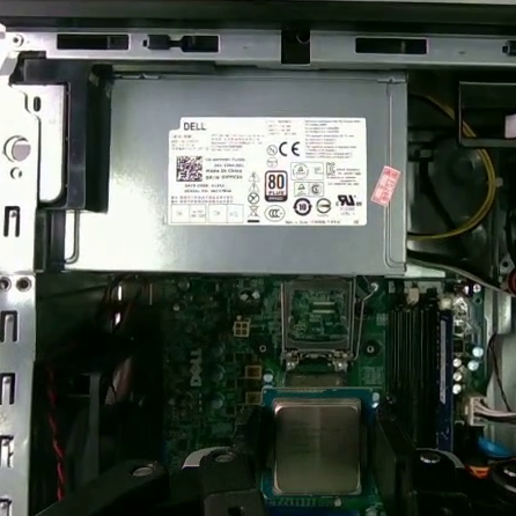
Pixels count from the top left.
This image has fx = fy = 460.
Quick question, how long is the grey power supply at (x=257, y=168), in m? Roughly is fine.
Around 0.11m

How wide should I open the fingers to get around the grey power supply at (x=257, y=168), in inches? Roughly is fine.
Around 3in

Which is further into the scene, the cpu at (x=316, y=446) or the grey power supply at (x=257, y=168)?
The grey power supply

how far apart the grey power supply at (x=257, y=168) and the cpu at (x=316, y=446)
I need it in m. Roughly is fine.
Around 0.10m

